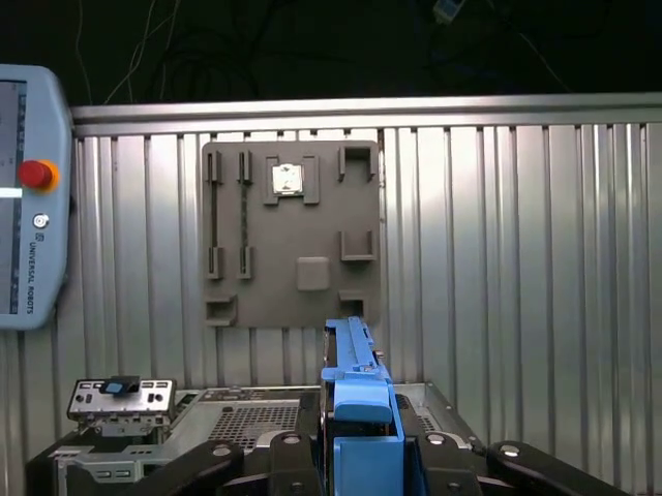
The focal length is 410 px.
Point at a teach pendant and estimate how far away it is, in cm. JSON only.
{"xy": [31, 197], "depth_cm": 44.9}
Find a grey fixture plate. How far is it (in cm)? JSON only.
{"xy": [291, 233], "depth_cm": 47.8}
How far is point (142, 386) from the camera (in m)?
0.362
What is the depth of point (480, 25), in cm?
130.6
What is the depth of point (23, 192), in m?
0.449
